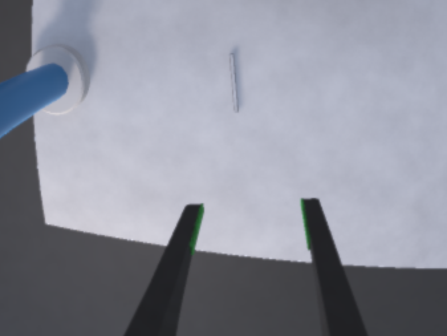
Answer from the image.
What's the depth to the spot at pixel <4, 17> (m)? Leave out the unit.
1.191
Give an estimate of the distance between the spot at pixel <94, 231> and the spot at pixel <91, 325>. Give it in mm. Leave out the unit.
1552
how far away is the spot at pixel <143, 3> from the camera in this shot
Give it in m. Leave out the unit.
0.412
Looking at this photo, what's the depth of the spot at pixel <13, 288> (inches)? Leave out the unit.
69.8
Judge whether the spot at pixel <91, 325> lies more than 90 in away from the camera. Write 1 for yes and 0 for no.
0
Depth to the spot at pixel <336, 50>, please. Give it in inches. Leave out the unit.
16.4
